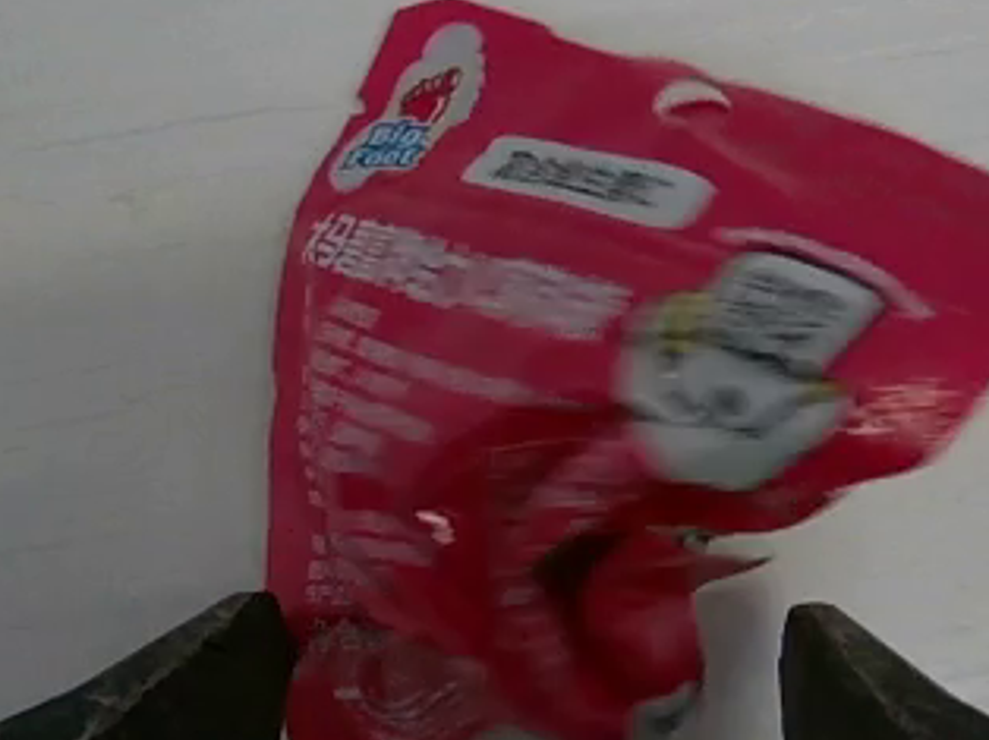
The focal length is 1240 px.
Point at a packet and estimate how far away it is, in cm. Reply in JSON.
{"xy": [618, 307], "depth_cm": 11.3}
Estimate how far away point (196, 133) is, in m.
0.153
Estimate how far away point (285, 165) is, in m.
0.154
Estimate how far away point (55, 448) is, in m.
0.154
